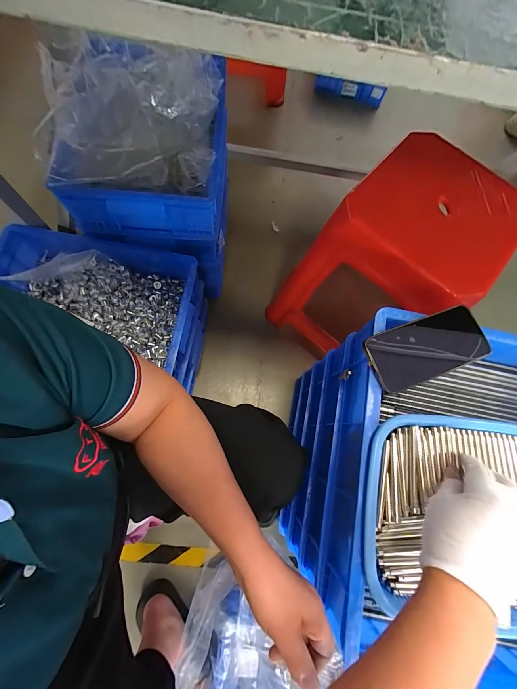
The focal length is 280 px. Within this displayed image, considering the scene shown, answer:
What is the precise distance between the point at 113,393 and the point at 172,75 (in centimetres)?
61.7

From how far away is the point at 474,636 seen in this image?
0.211m

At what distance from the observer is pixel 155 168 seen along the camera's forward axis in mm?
542

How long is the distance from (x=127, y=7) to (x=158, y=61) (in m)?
0.517

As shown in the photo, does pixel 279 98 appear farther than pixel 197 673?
Yes

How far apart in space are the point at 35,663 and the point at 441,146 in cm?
83.0

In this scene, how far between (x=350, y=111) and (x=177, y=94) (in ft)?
3.324

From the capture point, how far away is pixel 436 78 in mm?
192

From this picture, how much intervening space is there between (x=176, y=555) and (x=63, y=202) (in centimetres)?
83.3

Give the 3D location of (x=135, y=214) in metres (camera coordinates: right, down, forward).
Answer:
(-0.234, -0.247, 0.539)

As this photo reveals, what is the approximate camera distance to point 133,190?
1.707 feet

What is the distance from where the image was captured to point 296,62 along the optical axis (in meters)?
0.181

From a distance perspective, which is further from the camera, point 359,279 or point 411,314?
point 359,279

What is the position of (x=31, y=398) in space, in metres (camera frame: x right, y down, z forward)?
(-0.142, 0.034, 0.175)

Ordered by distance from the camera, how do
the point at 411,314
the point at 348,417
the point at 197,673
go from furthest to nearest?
the point at 197,673 > the point at 348,417 > the point at 411,314

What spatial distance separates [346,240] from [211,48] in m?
0.369

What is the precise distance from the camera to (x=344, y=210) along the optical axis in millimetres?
494

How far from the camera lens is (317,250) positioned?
572mm

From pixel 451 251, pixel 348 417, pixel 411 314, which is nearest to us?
pixel 411 314

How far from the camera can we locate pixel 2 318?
0.171 meters

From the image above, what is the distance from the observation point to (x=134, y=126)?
54.8cm

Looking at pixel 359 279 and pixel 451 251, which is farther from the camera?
pixel 359 279

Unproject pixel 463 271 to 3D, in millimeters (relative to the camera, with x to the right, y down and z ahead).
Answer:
(348, -125, 483)
